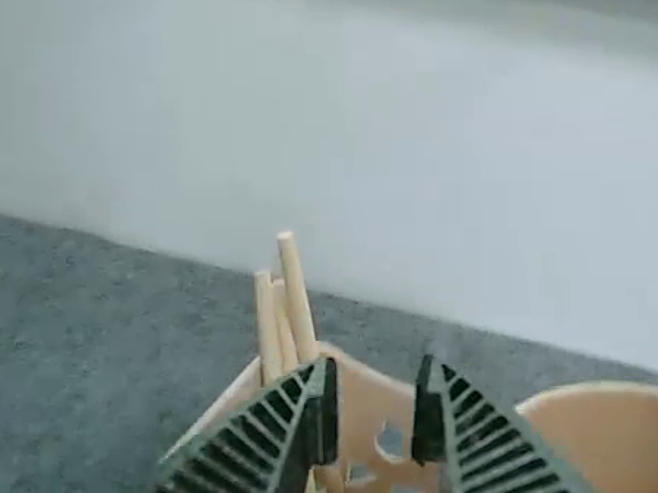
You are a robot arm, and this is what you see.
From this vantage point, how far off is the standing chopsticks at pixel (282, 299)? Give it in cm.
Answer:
Approx. 18 cm
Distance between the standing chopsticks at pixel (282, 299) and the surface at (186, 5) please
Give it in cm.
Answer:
Approx. 30 cm
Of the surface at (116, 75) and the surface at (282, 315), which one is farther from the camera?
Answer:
The surface at (116, 75)
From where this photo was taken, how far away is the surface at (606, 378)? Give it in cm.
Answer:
Approx. 43 cm
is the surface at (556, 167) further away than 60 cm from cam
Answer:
No
